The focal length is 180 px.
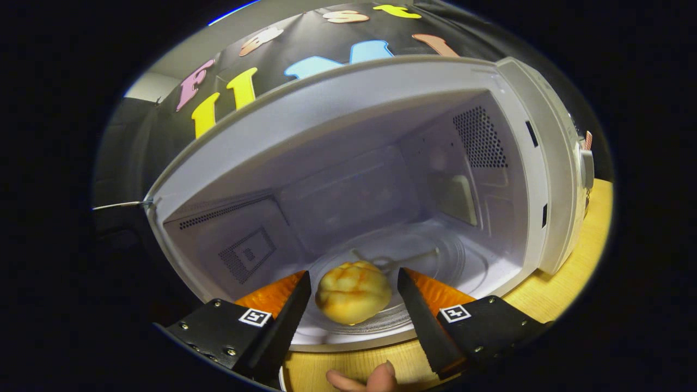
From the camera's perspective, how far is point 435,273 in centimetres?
16.3

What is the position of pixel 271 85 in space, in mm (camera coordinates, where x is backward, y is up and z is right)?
(-366, 390, -236)

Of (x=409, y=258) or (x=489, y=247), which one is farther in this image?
(x=409, y=258)

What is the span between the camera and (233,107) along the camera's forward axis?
37.4 cm

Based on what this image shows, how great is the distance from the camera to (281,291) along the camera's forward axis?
0.351 feet

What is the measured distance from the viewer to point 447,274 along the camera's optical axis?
0.15 metres

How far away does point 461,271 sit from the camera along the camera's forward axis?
0.14 meters

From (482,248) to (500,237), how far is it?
3.3cm

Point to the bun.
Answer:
(353, 291)

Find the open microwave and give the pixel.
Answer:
(348, 109)

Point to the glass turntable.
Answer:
[435, 261]

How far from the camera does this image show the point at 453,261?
0.16m

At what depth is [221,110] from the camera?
376mm

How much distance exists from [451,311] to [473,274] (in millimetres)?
89

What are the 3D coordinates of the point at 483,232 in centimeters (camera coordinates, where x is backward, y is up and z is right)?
(-15.2, -3.6, 14.0)

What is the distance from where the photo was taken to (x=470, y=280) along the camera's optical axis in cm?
12.5

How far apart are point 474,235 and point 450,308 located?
0.440ft

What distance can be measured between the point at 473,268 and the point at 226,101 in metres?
0.74
